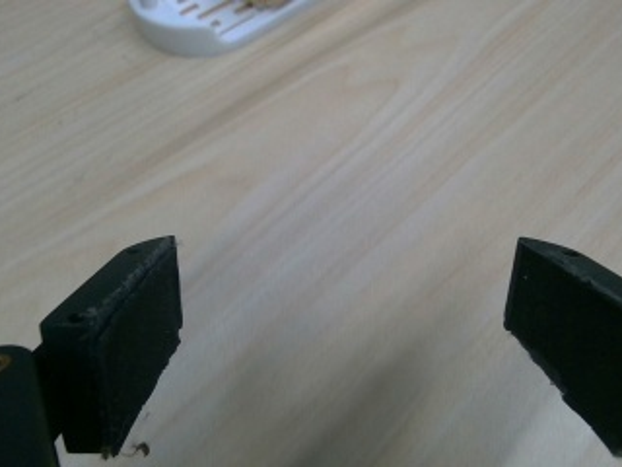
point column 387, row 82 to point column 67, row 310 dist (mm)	158
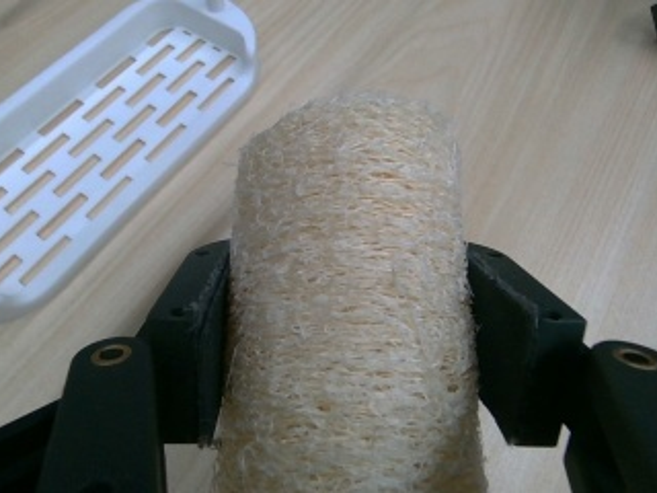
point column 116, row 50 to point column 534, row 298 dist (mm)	198
